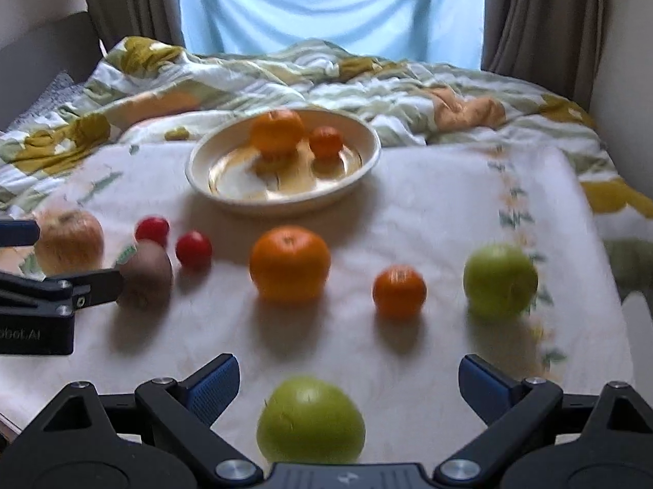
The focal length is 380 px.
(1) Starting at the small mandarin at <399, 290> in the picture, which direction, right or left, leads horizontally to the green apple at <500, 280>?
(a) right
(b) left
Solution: a
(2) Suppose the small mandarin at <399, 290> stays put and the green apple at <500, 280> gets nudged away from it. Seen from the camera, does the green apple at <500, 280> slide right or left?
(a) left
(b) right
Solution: b
